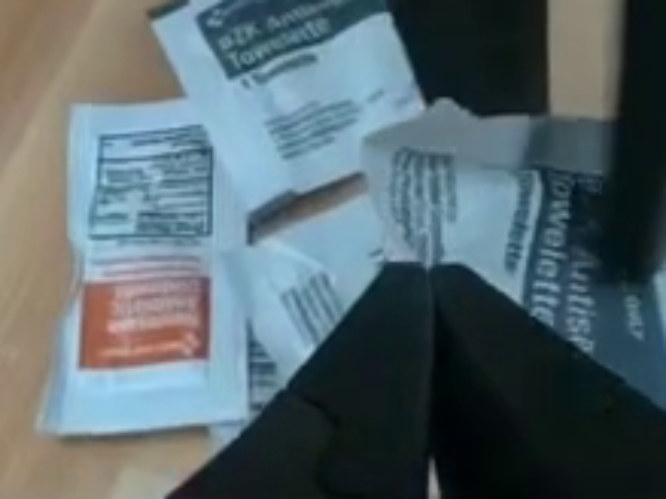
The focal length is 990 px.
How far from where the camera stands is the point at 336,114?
183mm

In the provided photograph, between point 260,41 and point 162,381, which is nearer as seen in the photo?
point 162,381

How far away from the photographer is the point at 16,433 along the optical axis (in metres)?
0.16

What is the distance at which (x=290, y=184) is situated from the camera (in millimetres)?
178

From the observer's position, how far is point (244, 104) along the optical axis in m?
0.19

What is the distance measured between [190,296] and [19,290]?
0.03 meters

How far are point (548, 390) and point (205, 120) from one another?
0.12 metres

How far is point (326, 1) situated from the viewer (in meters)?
0.20

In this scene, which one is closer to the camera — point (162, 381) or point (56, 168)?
point (162, 381)

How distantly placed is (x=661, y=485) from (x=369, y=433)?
1.9 cm

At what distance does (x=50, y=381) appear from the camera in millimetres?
166

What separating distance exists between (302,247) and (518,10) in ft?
0.18

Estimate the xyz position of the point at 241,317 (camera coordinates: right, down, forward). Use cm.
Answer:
(-1.5, 1.1, 16.7)

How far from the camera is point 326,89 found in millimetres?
186

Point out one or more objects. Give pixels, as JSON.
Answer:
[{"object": "packet", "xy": [433, 223]}]

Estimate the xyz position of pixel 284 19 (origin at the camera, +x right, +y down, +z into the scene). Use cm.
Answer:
(-1.0, -4.6, 19.4)

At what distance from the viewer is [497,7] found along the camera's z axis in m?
0.14
